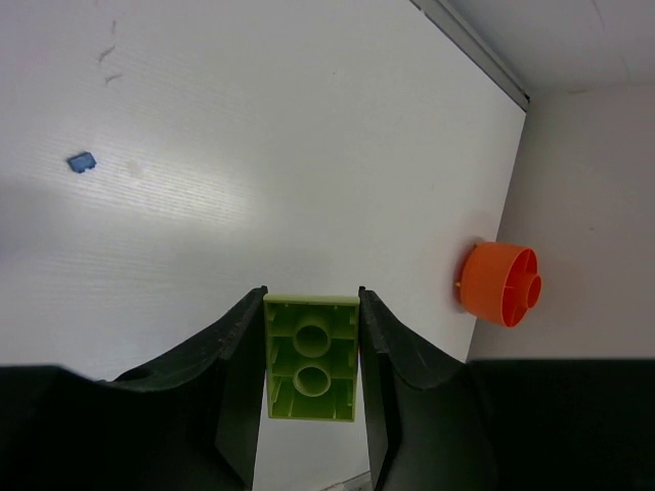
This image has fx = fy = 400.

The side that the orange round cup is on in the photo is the right.
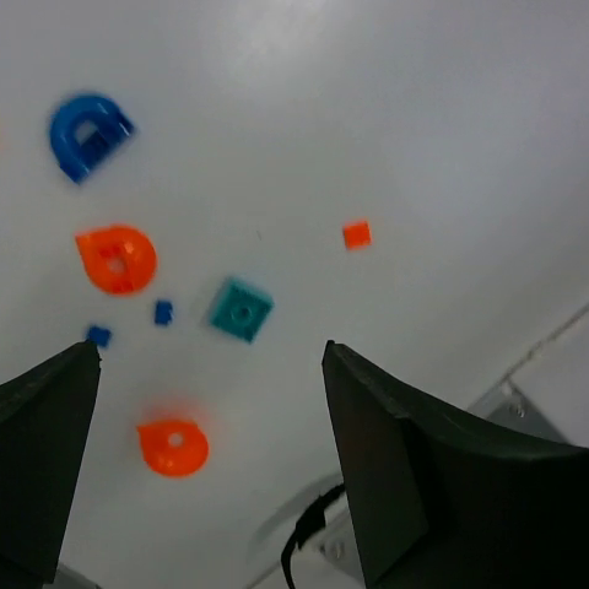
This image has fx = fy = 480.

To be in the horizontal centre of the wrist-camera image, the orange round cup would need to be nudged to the right.
